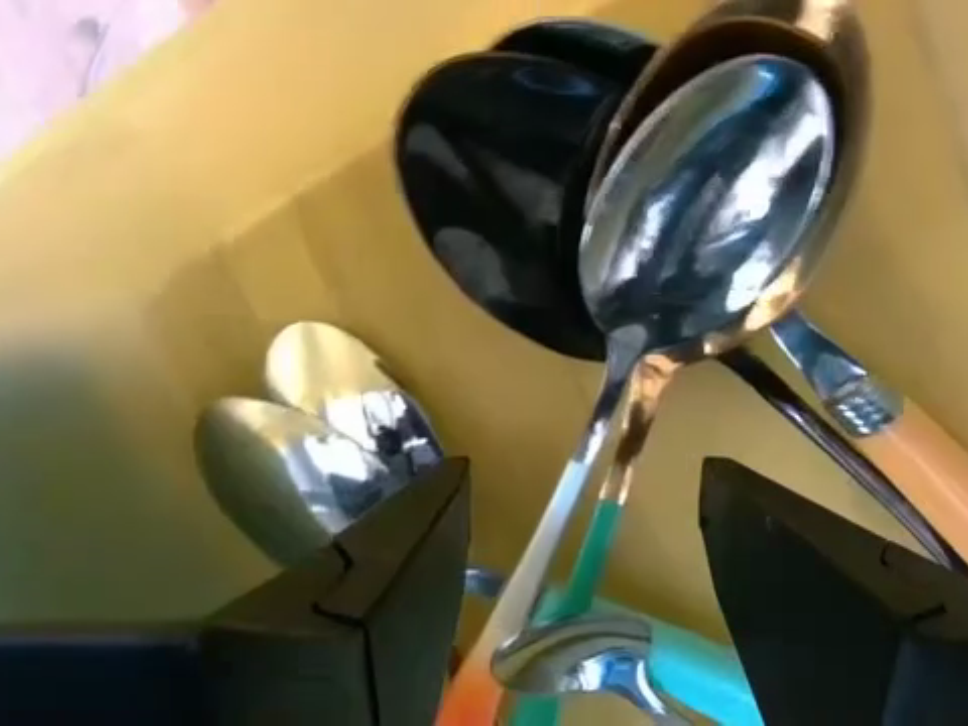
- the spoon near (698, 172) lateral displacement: 1.4 cm to the right
